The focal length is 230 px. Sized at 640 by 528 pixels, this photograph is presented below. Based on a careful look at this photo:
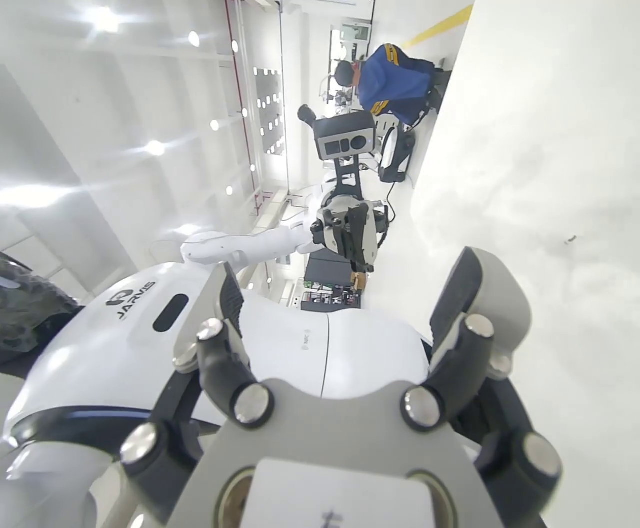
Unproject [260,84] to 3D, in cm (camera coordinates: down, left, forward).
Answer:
(-449.3, 217.8, 615.8)

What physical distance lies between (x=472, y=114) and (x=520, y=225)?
25.3 centimetres

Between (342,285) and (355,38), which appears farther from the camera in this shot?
(355,38)

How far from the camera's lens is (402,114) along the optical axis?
7.055ft

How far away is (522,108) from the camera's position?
0.294 meters

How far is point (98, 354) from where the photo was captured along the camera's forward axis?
30.3 centimetres

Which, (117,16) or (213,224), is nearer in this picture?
(117,16)

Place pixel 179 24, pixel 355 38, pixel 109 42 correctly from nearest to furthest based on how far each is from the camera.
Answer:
pixel 109 42, pixel 179 24, pixel 355 38

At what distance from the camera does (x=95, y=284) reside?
3481 mm

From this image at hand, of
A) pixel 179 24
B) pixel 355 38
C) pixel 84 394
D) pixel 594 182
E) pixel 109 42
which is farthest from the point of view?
pixel 355 38

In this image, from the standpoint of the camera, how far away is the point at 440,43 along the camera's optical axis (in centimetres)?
227.2

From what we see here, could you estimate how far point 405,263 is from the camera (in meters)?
2.716

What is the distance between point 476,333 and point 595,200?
0.236 meters

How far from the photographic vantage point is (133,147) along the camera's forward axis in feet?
12.245

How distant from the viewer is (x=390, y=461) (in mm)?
49

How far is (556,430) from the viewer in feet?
0.681

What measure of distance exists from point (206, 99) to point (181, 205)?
2497mm

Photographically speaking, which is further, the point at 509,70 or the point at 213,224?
the point at 213,224

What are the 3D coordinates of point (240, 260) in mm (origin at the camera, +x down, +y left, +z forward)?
(38, 279, 626)

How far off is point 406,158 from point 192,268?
115.50 inches

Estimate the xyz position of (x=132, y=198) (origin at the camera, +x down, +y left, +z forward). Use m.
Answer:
(-0.822, 3.514, 3.791)

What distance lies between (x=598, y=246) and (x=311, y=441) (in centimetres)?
27.3

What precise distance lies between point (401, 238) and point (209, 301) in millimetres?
3021
